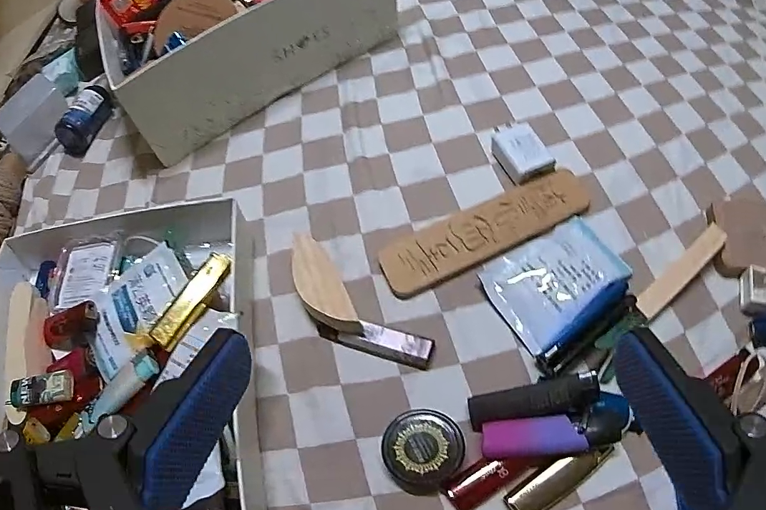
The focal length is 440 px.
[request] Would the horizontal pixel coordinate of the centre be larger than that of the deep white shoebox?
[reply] yes
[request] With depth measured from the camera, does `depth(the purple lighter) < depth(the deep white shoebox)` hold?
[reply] yes
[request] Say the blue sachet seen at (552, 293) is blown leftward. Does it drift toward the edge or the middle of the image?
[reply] the middle
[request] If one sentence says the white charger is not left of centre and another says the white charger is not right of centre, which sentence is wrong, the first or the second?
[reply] the second
